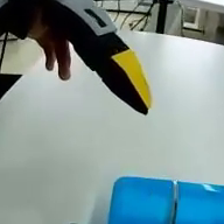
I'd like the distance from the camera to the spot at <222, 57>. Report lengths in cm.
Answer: 61.8 cm
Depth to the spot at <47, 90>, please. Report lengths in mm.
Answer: 429 mm
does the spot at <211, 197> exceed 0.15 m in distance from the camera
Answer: yep
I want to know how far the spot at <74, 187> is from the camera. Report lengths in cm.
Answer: 25.4 cm
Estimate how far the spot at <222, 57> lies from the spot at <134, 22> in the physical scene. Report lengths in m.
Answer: 3.207 m
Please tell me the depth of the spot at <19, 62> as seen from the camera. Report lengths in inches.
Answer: 99.5 in
